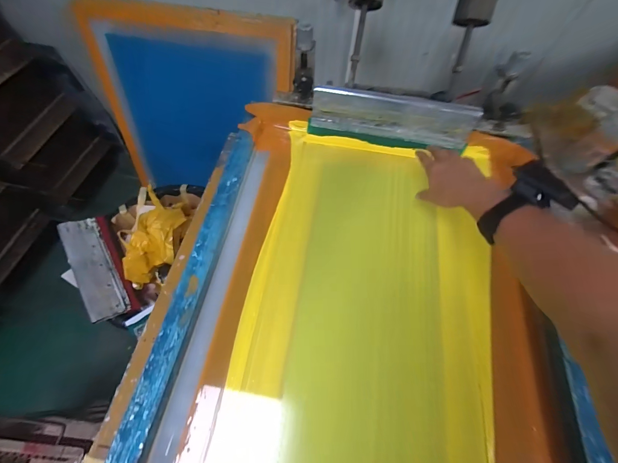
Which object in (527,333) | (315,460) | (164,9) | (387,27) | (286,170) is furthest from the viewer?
(164,9)

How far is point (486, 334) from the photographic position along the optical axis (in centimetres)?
47.3

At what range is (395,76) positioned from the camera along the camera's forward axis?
99.5 centimetres

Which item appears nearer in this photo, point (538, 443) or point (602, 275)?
point (602, 275)

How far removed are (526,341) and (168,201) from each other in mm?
1113

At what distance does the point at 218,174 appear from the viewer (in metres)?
0.607

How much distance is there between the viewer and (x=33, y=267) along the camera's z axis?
4.432ft

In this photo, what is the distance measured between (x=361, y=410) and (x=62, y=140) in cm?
180.9

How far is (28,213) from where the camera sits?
1.311 meters

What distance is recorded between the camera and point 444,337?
477mm

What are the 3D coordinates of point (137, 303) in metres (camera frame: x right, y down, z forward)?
(-0.509, 0.214, 0.813)

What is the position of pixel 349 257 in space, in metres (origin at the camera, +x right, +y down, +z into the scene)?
(0.078, 0.052, 0.533)

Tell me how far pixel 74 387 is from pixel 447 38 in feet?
7.236

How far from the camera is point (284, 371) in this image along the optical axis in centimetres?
45.7

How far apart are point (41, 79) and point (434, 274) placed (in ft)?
5.829

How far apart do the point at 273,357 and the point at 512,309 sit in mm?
433

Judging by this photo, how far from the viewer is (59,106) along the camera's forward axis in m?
1.344

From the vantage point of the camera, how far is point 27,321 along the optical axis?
131.1 centimetres

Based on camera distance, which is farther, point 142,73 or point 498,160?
point 142,73

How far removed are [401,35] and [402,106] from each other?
52.2 centimetres

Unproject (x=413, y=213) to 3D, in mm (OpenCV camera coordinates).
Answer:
(224, -38, 585)

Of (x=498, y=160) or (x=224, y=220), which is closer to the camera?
(x=224, y=220)

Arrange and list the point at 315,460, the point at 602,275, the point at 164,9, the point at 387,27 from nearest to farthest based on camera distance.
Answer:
the point at 602,275 → the point at 315,460 → the point at 387,27 → the point at 164,9
